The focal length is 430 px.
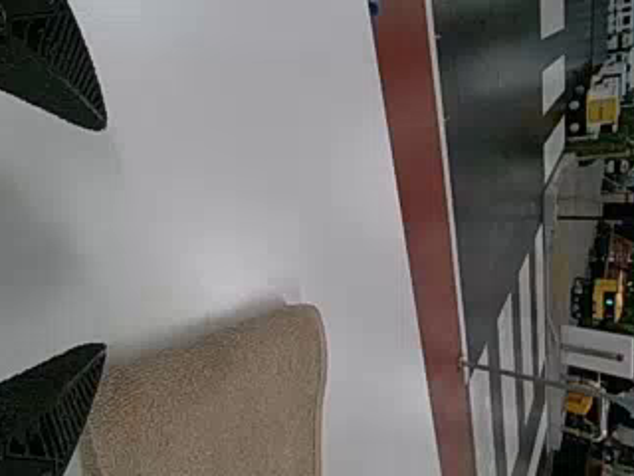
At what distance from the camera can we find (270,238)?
1.044 feet

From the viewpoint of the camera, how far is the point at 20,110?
17.7 cm

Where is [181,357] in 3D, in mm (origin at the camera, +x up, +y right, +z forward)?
(-72, -82, 251)

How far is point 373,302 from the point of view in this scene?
1.494ft

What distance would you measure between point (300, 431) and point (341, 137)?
254mm

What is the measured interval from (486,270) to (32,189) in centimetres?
403.9

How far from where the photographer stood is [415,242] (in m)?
2.678

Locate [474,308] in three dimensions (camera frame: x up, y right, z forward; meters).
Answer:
(-0.576, 1.275, 3.644)

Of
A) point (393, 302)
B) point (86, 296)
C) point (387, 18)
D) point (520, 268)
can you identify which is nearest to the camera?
point (86, 296)

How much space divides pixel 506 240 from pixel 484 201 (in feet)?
2.842

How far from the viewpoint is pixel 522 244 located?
196.34 inches

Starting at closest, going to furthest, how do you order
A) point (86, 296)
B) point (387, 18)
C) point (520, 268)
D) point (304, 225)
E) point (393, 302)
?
point (86, 296) < point (304, 225) < point (393, 302) < point (387, 18) < point (520, 268)

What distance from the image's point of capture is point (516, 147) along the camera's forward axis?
4.603m

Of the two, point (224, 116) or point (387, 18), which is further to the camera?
point (387, 18)

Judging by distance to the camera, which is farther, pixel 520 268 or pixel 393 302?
pixel 520 268

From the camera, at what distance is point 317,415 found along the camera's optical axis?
0.366 m

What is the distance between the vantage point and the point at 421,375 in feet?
1.878

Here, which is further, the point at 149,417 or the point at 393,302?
the point at 393,302

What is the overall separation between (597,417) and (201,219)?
8981 mm

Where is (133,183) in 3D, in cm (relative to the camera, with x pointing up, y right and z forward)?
(3.0, -10.0, 22.4)

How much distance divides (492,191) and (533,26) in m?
2.463

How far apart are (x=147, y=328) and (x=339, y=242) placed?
205 millimetres

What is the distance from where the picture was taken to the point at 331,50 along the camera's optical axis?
1.221 feet
